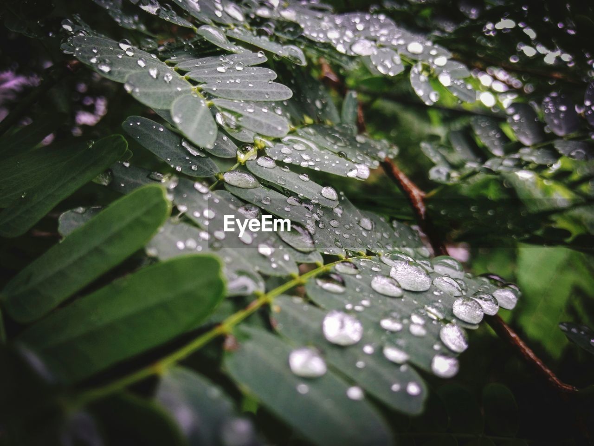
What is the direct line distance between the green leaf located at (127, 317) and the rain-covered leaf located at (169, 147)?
Straight line: 26 millimetres.
